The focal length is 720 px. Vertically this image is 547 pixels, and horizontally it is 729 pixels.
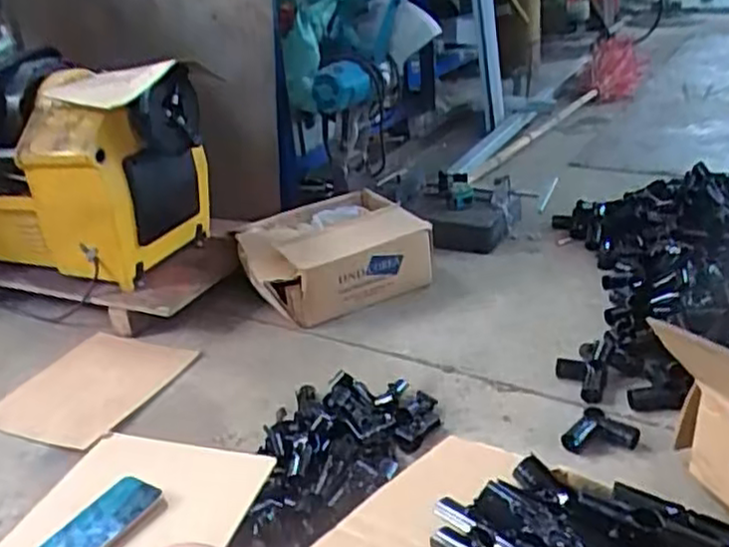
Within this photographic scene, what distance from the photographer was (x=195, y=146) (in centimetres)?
150.2

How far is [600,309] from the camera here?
1332 millimetres

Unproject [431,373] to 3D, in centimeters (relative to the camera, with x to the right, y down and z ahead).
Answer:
(11.6, 17.2, 124.8)

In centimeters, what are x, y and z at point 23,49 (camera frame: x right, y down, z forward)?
(-90.8, -59.7, 191.1)

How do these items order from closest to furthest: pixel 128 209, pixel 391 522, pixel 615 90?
pixel 391 522 < pixel 128 209 < pixel 615 90

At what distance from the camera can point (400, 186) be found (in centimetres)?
178.8

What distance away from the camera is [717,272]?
1.340 m

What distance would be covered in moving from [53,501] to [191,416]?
1.397ft

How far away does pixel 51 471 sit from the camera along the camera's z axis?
110.9 centimetres

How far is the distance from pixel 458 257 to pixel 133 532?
3.410ft

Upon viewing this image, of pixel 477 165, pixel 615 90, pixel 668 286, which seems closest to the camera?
pixel 668 286

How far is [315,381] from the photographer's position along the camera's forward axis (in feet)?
4.197

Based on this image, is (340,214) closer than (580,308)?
No

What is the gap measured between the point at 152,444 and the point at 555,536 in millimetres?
553

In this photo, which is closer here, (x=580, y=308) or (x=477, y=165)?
(x=580, y=308)

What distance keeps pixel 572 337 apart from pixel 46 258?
3.723 ft

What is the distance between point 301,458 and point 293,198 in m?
1.238

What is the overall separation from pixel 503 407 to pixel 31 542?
2.270 ft

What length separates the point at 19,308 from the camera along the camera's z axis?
1.648m

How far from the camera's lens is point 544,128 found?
238.4cm

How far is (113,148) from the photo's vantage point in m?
1.379

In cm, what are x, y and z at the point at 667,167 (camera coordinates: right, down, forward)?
(88.7, -30.9, 211.3)
